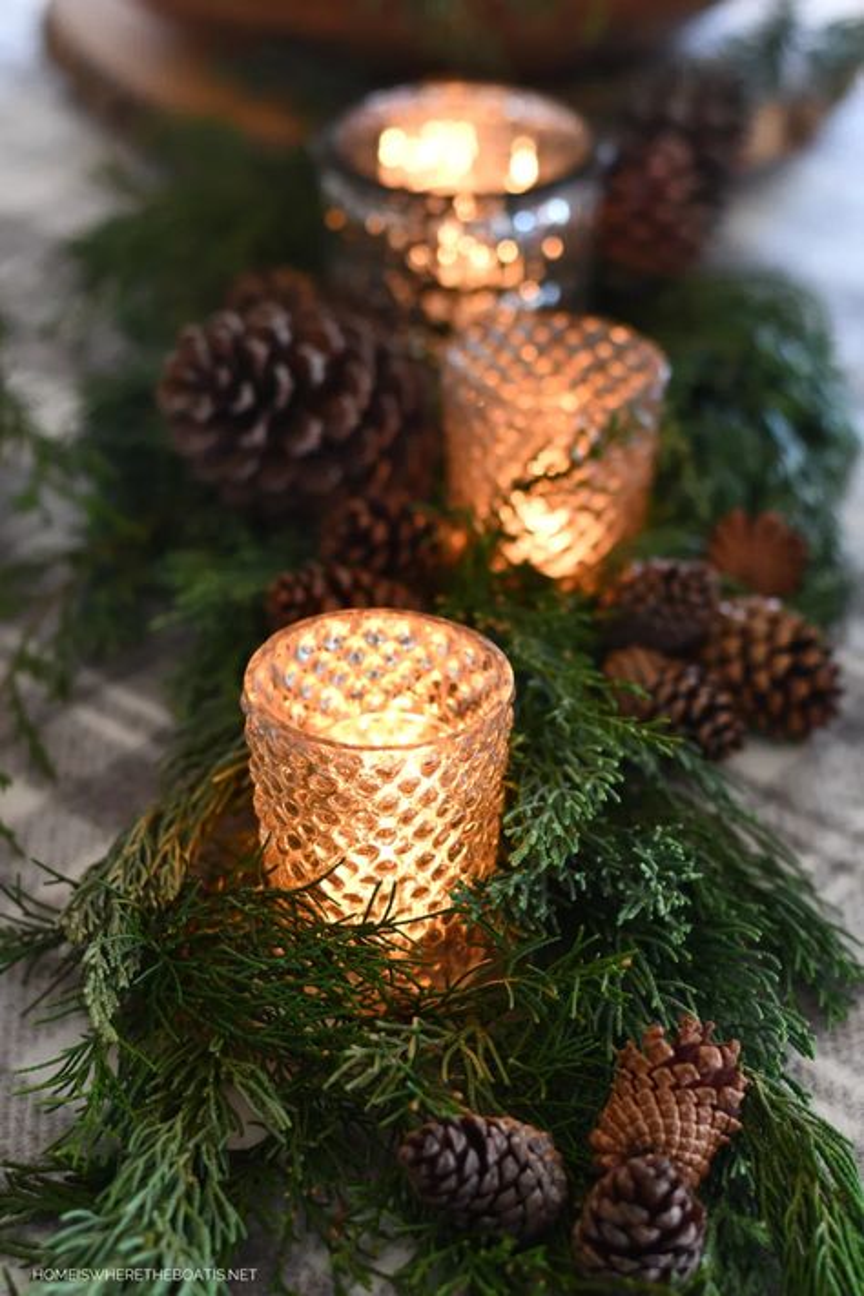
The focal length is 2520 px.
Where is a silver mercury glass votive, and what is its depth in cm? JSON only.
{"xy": [460, 201], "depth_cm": 85.4}
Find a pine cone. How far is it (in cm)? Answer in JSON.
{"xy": [294, 405], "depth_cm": 81.7}
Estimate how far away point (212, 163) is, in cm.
104.9
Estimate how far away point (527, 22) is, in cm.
107.1
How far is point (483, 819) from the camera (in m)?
0.662
